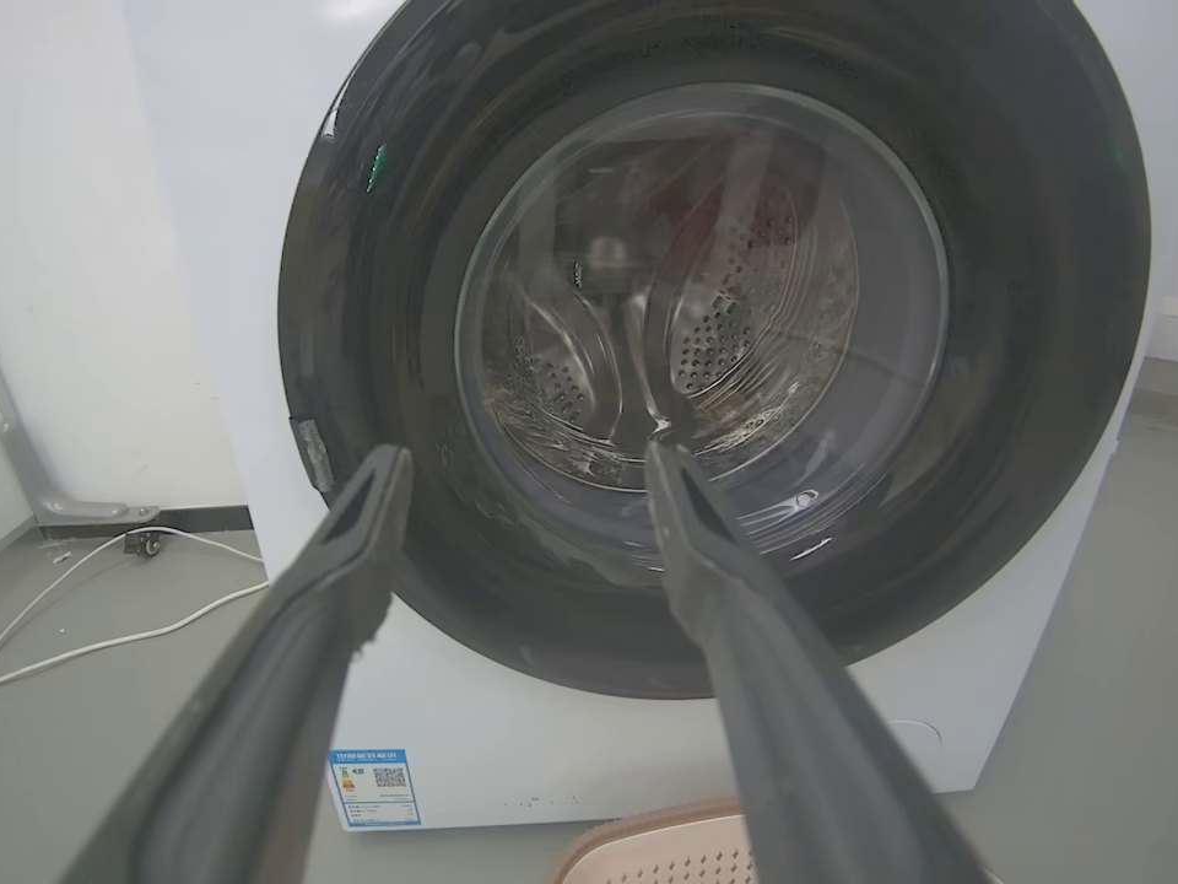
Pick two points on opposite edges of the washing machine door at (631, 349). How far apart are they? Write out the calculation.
Physical size ≈ 48.8 cm
Edge pixels: (280, 349), (1135, 349)
Apparent size = 1135 − 280 = 855 px
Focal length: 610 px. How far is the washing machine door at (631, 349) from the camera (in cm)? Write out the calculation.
Distance = focal length × physical size ÷ apparent size = 610 × 48.8 ÷ 855 = 34.8 cm
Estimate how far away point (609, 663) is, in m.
0.431
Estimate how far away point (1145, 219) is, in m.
0.304
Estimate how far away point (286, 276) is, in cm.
32.3
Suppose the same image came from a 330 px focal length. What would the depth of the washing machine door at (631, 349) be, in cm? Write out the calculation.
Distance = focal length × physical size ÷ apparent size = 330 × 48.8 ÷ 855 = 18.8 cm
